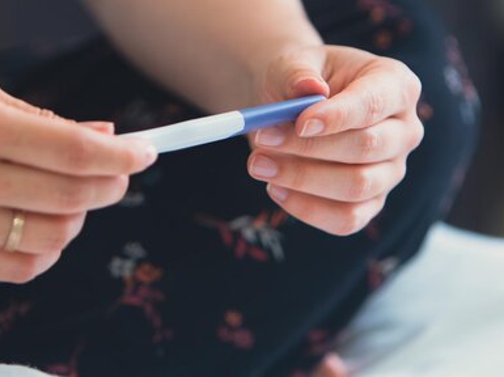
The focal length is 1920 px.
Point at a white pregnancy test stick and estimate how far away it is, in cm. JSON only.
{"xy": [223, 123], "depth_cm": 86.9}
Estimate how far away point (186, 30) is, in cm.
109.1
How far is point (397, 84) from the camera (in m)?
0.933
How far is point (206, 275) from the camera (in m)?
1.005
